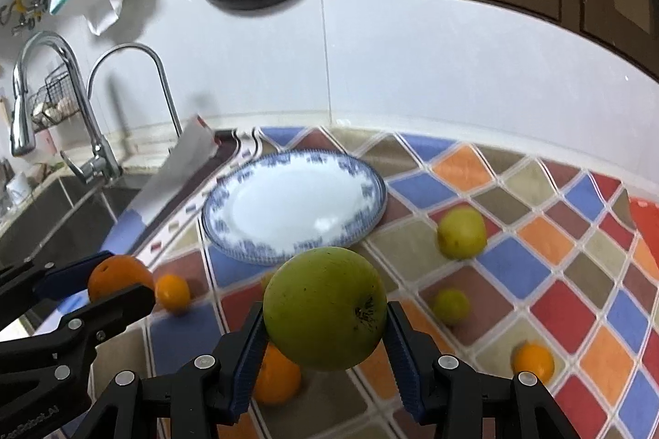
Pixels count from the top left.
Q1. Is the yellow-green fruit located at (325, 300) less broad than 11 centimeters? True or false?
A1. True.

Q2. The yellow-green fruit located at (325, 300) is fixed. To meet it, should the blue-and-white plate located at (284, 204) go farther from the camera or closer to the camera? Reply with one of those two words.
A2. Closer.

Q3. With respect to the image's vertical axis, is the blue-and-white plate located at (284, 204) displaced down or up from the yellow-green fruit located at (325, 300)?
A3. Up.

